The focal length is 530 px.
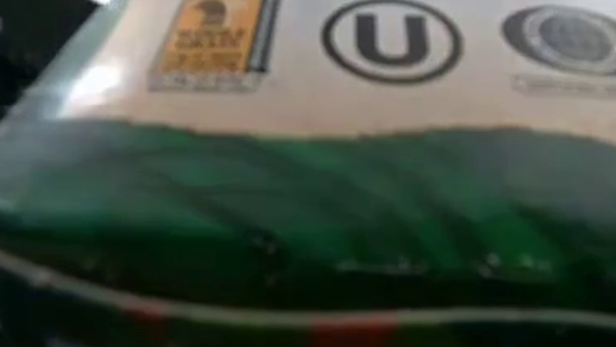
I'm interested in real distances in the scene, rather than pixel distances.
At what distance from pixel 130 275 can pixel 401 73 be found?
1.24 inches

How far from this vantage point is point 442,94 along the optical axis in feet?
0.172

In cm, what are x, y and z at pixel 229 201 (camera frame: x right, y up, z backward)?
(-0.7, -0.2, -4.6)

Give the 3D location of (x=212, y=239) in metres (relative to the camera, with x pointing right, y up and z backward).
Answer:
(-0.008, -0.005, -0.044)

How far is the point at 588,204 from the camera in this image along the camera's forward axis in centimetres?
4.6

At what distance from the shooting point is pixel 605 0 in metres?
0.062

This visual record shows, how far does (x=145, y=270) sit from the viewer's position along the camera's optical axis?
1.74 inches

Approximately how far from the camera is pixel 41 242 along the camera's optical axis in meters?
0.045

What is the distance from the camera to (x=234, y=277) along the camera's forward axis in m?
0.043

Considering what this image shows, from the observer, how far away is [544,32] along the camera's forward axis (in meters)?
0.058

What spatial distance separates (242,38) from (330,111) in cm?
1.5

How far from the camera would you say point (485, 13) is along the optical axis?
6.0 centimetres

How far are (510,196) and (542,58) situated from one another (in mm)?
19

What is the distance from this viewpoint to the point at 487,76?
5.4 centimetres

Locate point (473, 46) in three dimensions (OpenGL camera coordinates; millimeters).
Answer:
(18, 14, -56)
